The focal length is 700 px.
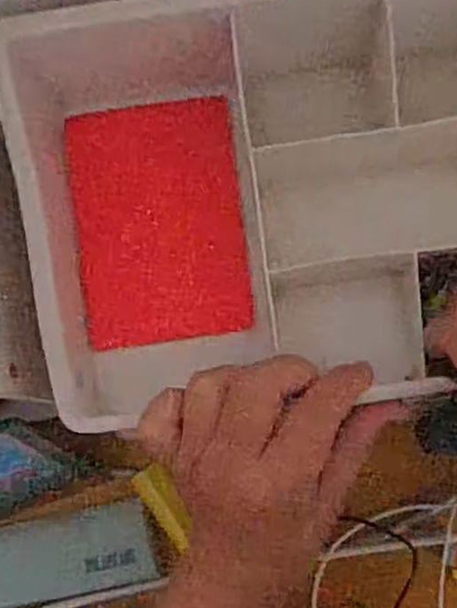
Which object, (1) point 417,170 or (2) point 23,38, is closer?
(2) point 23,38

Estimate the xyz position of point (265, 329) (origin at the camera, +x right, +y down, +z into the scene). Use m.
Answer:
(0.019, 0.014, 0.335)

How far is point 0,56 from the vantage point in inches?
11.86

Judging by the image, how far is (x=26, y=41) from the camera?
30.5 centimetres

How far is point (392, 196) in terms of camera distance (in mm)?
342

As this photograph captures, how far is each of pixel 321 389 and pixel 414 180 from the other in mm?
114

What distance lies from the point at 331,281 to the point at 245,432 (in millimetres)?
93

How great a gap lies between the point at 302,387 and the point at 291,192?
9.5 centimetres

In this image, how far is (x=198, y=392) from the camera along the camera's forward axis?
0.291 meters

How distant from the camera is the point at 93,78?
32.5 centimetres

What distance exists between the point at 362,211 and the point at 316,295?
4.5cm

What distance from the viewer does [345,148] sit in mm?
332

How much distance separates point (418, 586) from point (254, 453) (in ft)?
0.921

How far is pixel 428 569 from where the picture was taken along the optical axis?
0.487m

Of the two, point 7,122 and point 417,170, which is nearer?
point 7,122

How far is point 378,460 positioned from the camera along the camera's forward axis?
19.98 inches

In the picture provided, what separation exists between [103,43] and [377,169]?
131mm

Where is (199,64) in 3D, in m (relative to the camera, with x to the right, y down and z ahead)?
(-0.012, -0.104, 0.340)

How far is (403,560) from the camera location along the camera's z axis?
0.490 m

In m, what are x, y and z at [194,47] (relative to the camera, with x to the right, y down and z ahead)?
(-0.013, -0.110, 0.337)
